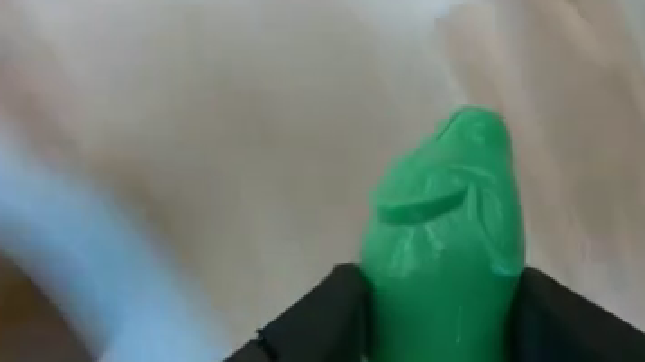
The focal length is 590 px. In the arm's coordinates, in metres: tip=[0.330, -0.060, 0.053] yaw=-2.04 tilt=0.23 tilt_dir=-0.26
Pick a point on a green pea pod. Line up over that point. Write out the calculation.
Green pea pod: at (442, 249)
Spot straight below the gripper: (435, 291)
Gap right in the picture ≈ 0.000 m
Gap up in the picture ≈ 0.010 m
Picture right, in the arm's axes = (cos(yaw), sin(yaw)) = (cos(-2.04), sin(-2.04)) = (-0.452, -0.892)
Picture up, in the arm's axes = (-sin(yaw), cos(yaw)) = (0.892, -0.452)
Move = gap right · picture right + gap up · picture up = 0.000 · (-0.452, -0.892) + 0.010 · (0.892, -0.452) = (0.009, -0.005) m
Target = tip + move = (0.330, -0.060) + (0.009, -0.005) = (0.339, -0.065) m
Distance to move = √(0.009² + (-0.005)²) = 0.010 m
Lined up before the move (within 0.02 m)? 0.010 < 0.02, so yes
